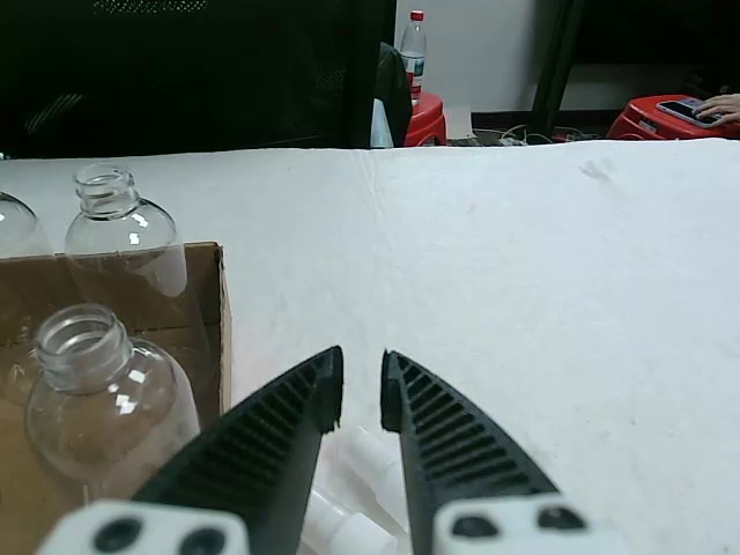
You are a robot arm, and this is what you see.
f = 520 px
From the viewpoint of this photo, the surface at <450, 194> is 42.4 centimeters away.
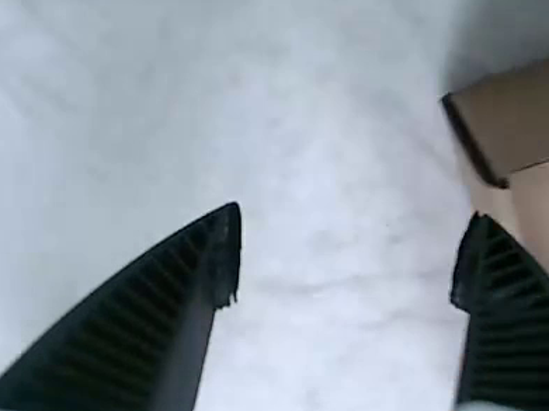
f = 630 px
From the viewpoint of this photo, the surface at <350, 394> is 27.0 centimeters away.
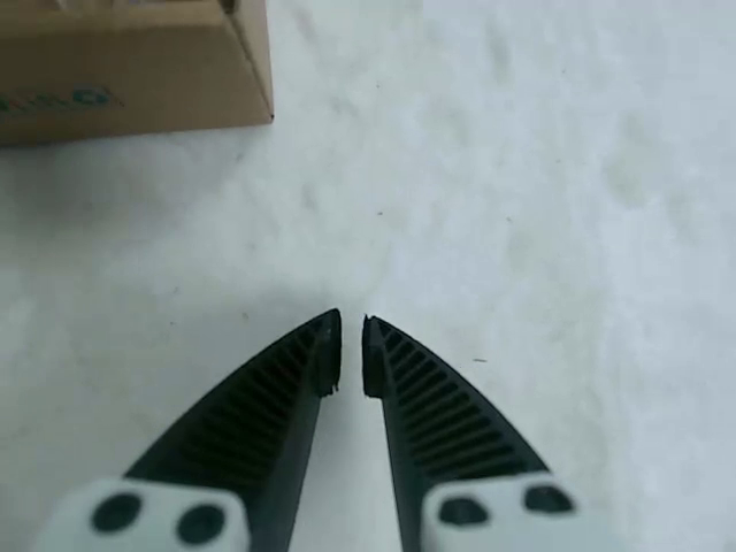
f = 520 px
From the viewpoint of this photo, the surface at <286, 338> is 12.7 centimeters away.
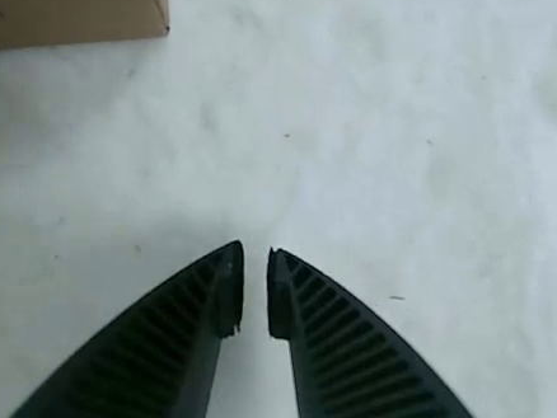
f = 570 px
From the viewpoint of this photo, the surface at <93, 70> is 17.0 centimeters away.
